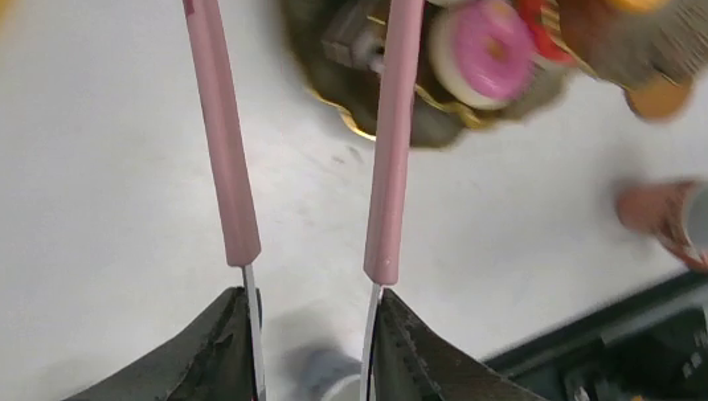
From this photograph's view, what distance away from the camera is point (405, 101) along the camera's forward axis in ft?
0.407

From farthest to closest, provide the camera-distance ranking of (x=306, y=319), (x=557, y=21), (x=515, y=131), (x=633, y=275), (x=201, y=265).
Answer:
(x=633, y=275) > (x=515, y=131) > (x=306, y=319) > (x=201, y=265) > (x=557, y=21)

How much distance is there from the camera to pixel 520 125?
1.841ft

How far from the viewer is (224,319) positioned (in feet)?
0.366

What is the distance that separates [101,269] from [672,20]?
0.406 m

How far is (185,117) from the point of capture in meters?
0.449

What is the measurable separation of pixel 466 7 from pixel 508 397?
321 millimetres

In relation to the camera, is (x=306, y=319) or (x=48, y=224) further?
(x=306, y=319)

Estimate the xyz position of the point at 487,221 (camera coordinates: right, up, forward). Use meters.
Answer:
(0.127, -0.021, 0.558)

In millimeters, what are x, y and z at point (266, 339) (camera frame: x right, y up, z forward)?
(-76, -120, 487)

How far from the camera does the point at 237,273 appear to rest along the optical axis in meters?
0.473

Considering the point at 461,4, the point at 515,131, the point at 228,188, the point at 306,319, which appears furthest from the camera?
the point at 515,131

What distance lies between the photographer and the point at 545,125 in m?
0.571

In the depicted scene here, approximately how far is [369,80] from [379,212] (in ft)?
1.135

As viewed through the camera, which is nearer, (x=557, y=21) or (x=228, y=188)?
(x=228, y=188)

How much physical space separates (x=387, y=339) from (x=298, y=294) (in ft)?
1.289

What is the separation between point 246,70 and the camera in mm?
464

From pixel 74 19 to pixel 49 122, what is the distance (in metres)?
0.078

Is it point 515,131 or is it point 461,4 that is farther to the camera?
point 515,131

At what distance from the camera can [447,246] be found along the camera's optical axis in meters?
0.543

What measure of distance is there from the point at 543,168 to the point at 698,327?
0.281 meters

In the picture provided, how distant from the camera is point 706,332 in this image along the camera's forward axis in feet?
2.191

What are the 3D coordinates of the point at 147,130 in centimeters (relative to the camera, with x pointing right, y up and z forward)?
(-16.0, 5.4, 43.9)
